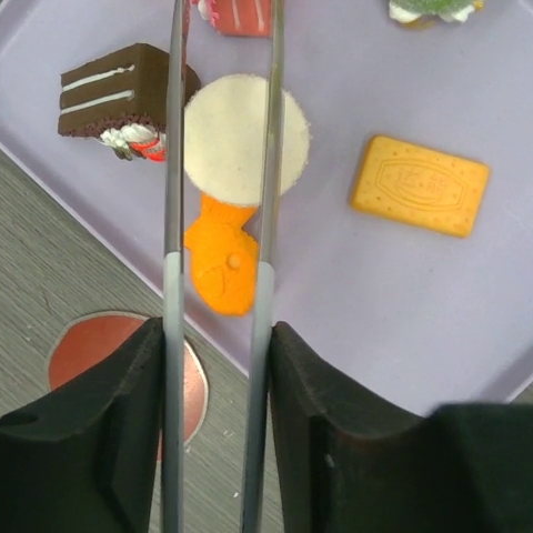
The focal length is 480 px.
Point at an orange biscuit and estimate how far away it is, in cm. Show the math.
Pixel: (419, 183)
Edges: (360, 170), (480, 204)
Size in the image = sqrt((480 - 360)**2 + (204 - 170)**2) = 125 px
Physical size ~ 5.6 cm
Depth = focal length * physical size / size in the image = 480 * 5.6 / 125 = 21.5 cm
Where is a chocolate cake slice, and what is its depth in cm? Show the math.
Pixel: (111, 89)
Edges: (111, 147), (115, 52)
Size in the image = sqrt((115 - 111)**2 + (147 - 52)**2) = 95 px
Physical size ~ 4.0 cm
Depth = focal length * physical size / size in the image = 480 * 4.0 / 95 = 20.2 cm
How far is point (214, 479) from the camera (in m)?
0.25
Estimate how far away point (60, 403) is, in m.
0.08
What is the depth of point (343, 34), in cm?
22.5
